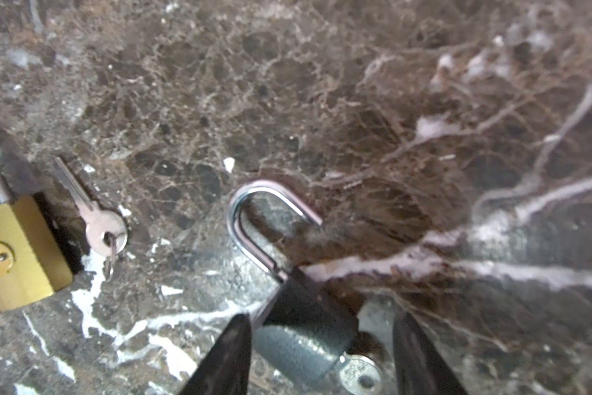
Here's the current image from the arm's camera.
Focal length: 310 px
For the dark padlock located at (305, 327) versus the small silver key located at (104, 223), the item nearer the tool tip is the dark padlock.
